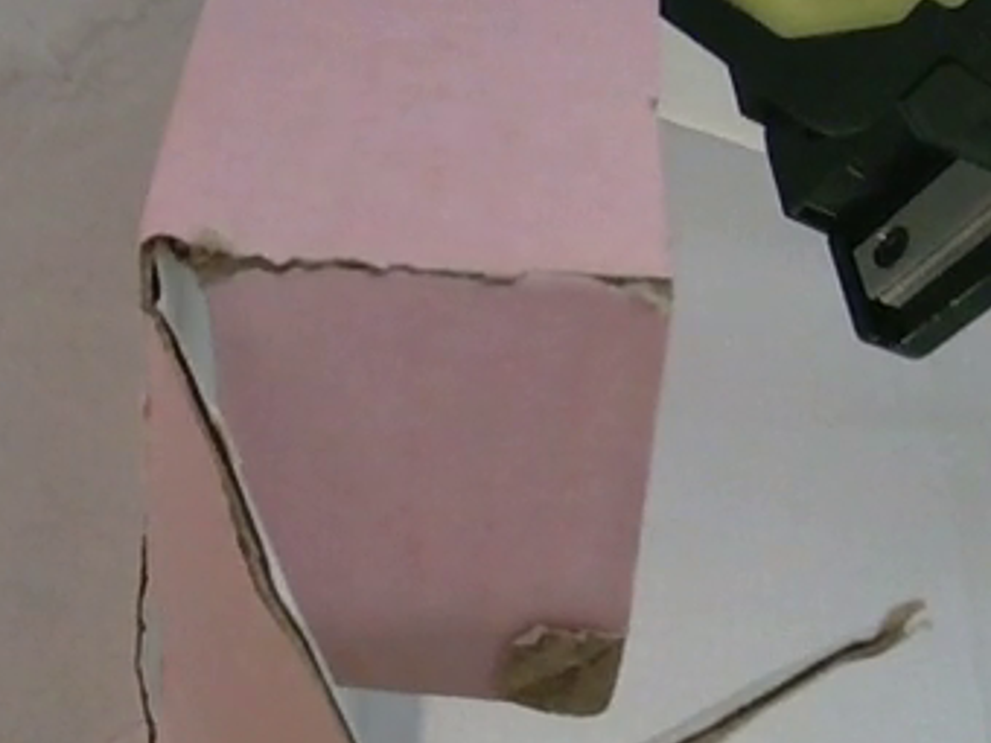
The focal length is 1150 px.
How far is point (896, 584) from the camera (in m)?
0.276
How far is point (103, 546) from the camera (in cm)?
18.5
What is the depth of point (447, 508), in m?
0.069
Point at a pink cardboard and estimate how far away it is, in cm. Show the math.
Location: (406, 190)
Edge pixels: (170, 244), (663, 244)
Span in the image = 663 - 170 = 493 px
True span ≈ 2.6 cm
Distance = focal length × true span / span in the image = 1150 × 2.6 / 493 = 6.1 cm
